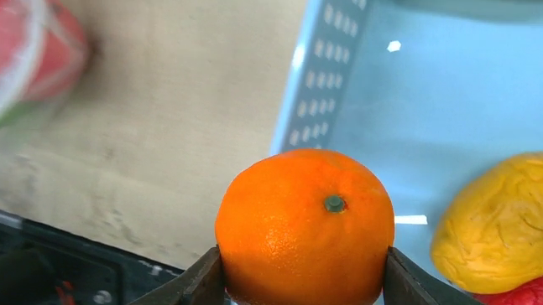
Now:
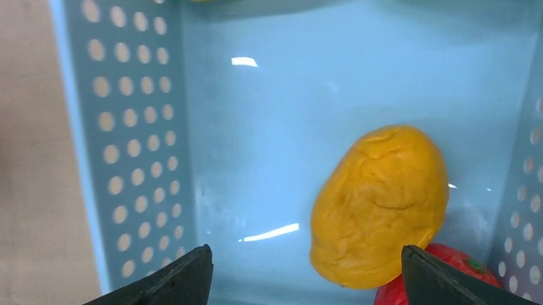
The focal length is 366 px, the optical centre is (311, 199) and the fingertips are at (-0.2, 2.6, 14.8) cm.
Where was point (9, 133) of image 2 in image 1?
[167, 57]
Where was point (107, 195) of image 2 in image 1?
[287, 144]
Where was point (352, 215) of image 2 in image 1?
[498, 224]
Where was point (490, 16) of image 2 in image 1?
out of view
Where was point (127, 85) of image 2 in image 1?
[329, 50]
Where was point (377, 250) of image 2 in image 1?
[508, 262]
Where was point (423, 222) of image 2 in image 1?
out of view
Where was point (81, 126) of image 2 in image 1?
[298, 79]
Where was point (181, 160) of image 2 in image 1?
[329, 127]
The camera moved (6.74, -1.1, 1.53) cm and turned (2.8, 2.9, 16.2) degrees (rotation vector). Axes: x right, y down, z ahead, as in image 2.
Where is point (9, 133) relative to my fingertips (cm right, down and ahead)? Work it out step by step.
Match in image 1: (167, 57)
Lens distortion: small
Corrected for the turn = (167, 57) rotated by (-2.8, -2.9, -16.2) degrees = (116, 122)
Disparity in x = 116 - 9 = 107 px
Pixels from centre = 116 - 311 = -195 px
Depth = (focal length × move right - pixels from centre × move ahead) / disparity = (366 × 6.74 - (-195) × 1.53) / 107 = (2466.84 - (-298.35)) / 107 = 2765.19 / 107 = 25.8 cm
Right of the camera ≈ -21.6 cm
Down from the camera ≈ -4.7 cm
Offset = (right, down, depth) - fingertips = (-21.6, -4.7, 25.8) - (-0.2, 2.6, 14.8) = (-21.4, -7.3, 11.0) cm
Between the fingers? no
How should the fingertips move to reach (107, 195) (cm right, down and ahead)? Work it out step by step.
Match in image 1: (287, 144)
Lens distortion: small
Corrected for the turn = (287, 144) rotated by (-2.8, -2.9, -16.2) degrees = (257, 173)
Disparity in x = 257 - 107 = 150 px
Pixels from centre = 257 - 311 = -54 px
Depth = (focal length × move right - pixels from centre × move ahead) / disparity = (366 × 6.74 - (-54) × 1.53) / 150 = (2466.84 - (-82.62)) / 150 = 2549.46 / 150 = 17.0 cm
Right of the camera = (x - centre x) × depth / focal length = (107 - 311) × 17.0 / 366 = -9.5 cm
Down from the camera = (y - centre y) × depth / focal length = (195 - 199) × 17.0 / 366 = -0.2 cm
Offset = (right, down, depth) - fingertips = (-9.5, -0.2, 17.0) - (-0.2, 2.6, 14.8) = (-9.3, -2.8, 2.2) cm
Between the fingers? no
